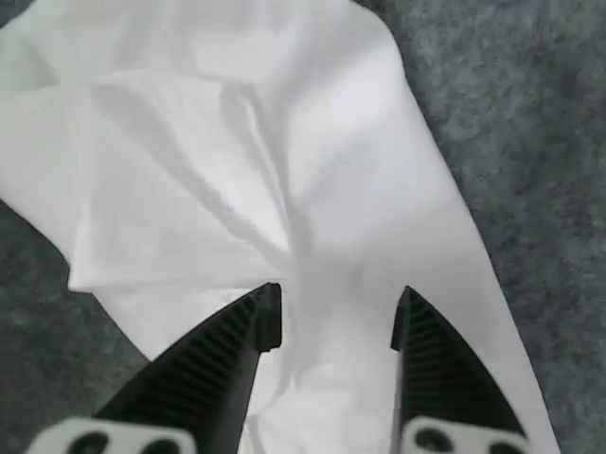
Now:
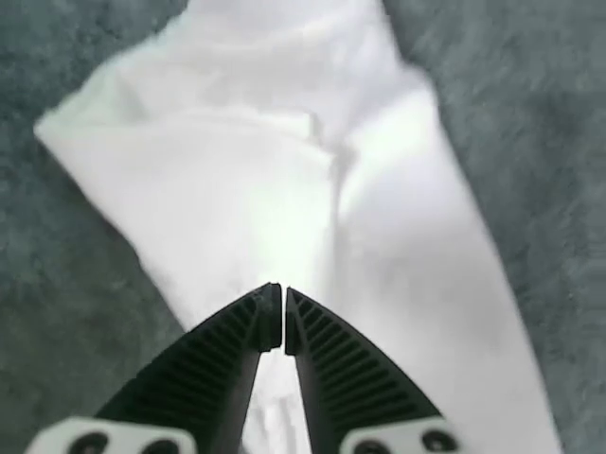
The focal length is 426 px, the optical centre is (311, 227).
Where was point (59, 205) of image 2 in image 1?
out of view
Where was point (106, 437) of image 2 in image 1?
on the gripper
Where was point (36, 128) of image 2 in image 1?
out of view
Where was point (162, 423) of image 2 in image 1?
on the gripper
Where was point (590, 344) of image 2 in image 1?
[591, 336]
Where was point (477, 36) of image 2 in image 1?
out of view
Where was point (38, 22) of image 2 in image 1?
out of view
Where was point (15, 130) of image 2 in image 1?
out of view
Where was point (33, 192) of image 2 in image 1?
out of view
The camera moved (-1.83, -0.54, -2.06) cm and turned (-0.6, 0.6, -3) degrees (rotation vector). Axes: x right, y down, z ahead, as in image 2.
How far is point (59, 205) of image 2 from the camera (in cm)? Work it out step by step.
Same point in image 1: out of view, so can't triangulate
Estimated depth ≈ 16.8 cm
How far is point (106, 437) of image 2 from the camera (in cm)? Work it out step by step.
Same point in image 1: it moves with the camera, so can't triangulate
Estimated depth ≈ 7.0 cm
